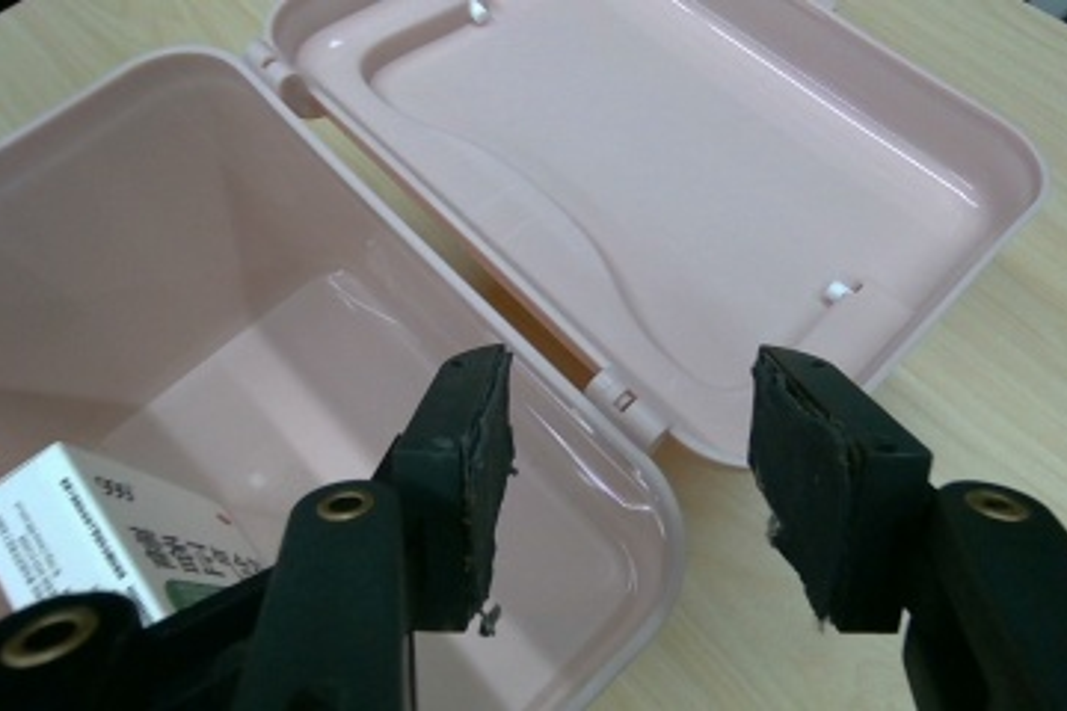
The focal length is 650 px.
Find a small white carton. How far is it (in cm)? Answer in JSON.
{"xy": [90, 540], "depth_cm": 17.0}
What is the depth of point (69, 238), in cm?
21.0
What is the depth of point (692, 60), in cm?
23.8
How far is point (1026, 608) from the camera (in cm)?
5.4
